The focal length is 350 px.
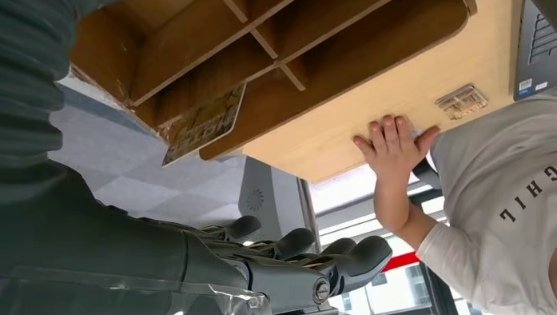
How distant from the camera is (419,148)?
1.948 feet

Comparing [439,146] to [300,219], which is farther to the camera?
[300,219]

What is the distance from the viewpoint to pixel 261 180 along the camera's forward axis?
4.814 feet

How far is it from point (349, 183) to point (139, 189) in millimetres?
1755

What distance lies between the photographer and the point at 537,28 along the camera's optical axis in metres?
0.383

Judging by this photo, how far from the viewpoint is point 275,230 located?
1.355 meters

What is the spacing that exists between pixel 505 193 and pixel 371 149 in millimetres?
395

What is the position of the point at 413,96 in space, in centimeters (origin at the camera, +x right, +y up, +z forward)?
(19.4, 8.8, 48.4)

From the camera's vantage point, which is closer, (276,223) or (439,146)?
(439,146)

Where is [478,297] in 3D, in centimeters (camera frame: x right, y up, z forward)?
(43.8, -30.6, 72.2)

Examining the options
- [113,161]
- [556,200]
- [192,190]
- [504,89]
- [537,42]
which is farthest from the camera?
[192,190]

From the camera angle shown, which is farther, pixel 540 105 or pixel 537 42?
pixel 540 105

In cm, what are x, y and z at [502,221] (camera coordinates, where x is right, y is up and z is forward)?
(49.3, -14.0, 72.7)

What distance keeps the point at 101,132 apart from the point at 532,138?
68.42 inches

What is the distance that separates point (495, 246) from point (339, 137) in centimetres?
46.9

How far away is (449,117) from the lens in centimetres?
55.7

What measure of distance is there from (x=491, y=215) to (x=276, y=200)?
825mm

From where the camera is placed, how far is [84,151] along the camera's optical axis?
1.831 m

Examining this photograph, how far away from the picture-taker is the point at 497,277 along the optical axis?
2.307ft

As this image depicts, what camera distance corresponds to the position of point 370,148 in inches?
22.96

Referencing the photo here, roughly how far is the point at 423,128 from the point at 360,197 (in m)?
3.044

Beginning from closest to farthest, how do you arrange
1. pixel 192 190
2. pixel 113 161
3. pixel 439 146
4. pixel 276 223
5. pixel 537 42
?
1. pixel 537 42
2. pixel 439 146
3. pixel 276 223
4. pixel 113 161
5. pixel 192 190

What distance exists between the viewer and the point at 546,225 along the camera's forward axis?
0.670 meters
